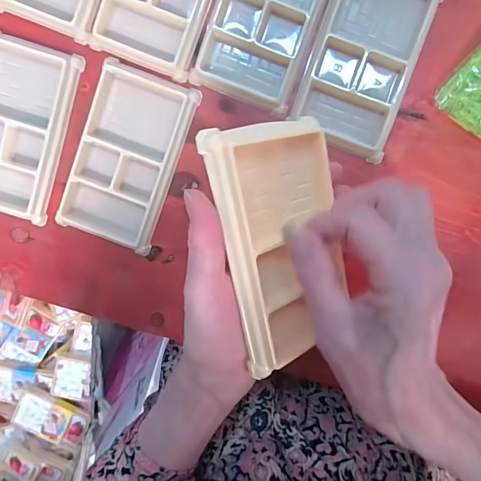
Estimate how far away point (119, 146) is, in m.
0.29
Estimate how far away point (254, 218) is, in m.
0.21
